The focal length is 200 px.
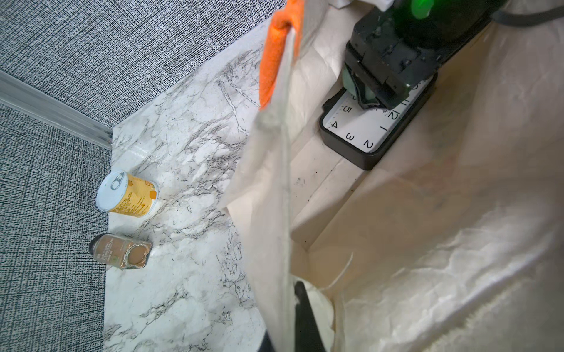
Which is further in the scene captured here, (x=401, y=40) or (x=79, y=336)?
(x=79, y=336)

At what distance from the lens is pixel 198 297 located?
30.3cm

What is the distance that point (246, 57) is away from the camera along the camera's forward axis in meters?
0.441

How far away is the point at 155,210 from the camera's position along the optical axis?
38.8cm

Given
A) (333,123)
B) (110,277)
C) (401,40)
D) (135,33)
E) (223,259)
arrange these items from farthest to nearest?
(135,33) → (110,277) → (223,259) → (333,123) → (401,40)

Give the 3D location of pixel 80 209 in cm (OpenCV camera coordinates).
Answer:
(-47.6, 6.4, 44.9)

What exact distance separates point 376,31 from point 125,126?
2.030 feet

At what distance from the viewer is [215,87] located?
0.444 meters

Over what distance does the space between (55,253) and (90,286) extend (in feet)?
0.290

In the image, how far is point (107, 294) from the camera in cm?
36.1

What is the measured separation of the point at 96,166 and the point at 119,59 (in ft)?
0.866

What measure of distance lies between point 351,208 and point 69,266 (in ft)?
1.807

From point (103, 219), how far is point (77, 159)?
15.4 centimetres

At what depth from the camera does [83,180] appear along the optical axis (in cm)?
48.1

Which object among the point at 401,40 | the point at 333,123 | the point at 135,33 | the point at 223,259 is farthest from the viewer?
the point at 135,33

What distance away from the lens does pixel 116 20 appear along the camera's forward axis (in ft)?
1.353

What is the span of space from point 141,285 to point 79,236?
0.220 m

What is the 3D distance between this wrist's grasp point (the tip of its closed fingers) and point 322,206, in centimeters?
19.0

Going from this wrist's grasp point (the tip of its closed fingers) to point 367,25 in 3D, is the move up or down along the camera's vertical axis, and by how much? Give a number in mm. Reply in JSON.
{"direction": "up", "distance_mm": 162}

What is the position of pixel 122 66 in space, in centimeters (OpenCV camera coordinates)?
(-40.2, -25.7, 47.5)

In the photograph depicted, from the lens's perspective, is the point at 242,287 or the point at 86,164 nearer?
the point at 242,287

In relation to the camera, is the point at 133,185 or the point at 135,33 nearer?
the point at 133,185

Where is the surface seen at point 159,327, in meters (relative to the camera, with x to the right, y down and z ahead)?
(-0.203, 0.217, 0.309)

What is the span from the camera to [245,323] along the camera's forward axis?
0.269m

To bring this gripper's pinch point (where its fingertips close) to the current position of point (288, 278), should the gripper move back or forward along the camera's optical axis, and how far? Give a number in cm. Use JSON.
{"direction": "back", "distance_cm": 1.7}

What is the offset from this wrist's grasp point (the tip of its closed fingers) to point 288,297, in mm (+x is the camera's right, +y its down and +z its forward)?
(0, -8, -20)

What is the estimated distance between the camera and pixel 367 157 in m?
0.251
